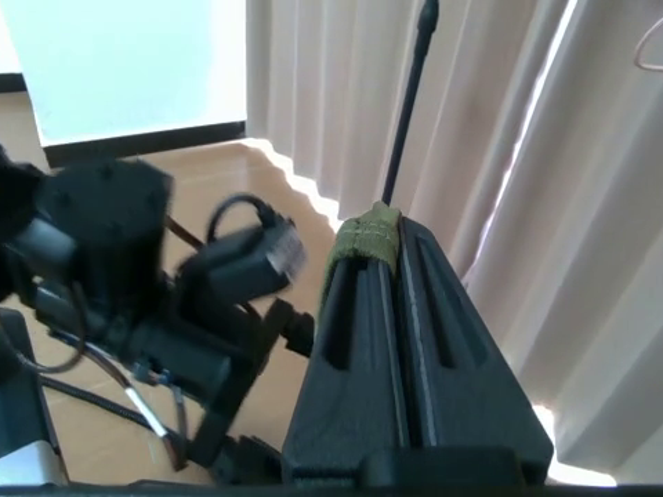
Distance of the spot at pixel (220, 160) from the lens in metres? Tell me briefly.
Estimated at 1.88 m.
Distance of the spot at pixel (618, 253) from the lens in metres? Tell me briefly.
Estimated at 0.75 m.
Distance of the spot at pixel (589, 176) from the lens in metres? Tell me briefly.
Estimated at 0.76 m.
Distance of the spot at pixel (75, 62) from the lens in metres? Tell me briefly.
Estimated at 1.63 m.
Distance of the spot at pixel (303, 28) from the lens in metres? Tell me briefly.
Estimated at 1.25 m.
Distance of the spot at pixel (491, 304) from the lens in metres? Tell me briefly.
Estimated at 1.03 m.
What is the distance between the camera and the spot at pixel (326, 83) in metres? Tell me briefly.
1.30 m from the camera.
